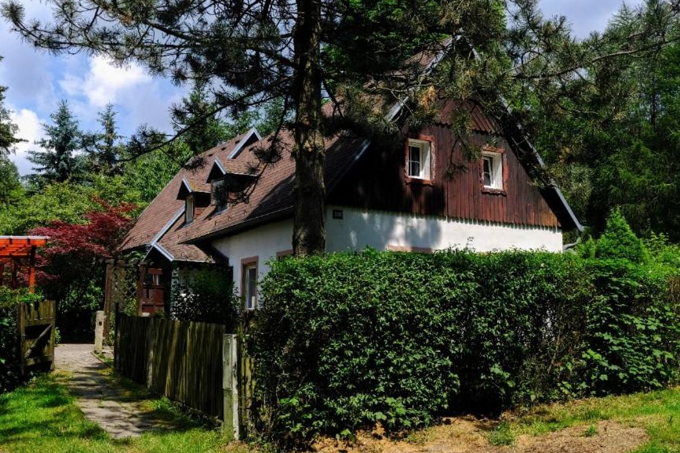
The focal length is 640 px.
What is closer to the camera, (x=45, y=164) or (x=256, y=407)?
(x=256, y=407)

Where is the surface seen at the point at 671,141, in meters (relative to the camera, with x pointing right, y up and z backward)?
(15.71, 4.04, -30.56)

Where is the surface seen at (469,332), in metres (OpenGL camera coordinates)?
(1.72, -1.41, -8.55)

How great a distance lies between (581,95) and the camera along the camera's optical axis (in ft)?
33.9

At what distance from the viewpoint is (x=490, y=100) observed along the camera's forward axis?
33.7 ft

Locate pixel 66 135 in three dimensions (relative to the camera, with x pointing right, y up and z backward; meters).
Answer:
(-18.98, 6.33, -43.65)

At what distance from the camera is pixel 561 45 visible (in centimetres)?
1008

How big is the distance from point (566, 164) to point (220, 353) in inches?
281

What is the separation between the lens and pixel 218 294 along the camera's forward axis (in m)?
11.6

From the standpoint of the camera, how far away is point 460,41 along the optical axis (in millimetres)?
10230

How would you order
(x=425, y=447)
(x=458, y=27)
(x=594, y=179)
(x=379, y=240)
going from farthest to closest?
(x=594, y=179) > (x=379, y=240) > (x=458, y=27) > (x=425, y=447)

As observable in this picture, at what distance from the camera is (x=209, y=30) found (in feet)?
32.6

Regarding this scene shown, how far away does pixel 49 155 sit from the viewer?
43459mm

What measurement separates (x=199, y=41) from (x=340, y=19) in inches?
112

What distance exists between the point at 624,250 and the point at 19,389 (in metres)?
13.7

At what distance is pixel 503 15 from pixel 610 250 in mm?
7634

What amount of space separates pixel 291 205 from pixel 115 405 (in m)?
6.04

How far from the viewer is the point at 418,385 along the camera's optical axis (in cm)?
798

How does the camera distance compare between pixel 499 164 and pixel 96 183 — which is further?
pixel 96 183

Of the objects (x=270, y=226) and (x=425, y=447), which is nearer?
(x=425, y=447)

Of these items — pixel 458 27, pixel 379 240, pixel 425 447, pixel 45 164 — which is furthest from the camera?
pixel 45 164

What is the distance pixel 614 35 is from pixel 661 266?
4.00 meters

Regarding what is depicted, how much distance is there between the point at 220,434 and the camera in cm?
810
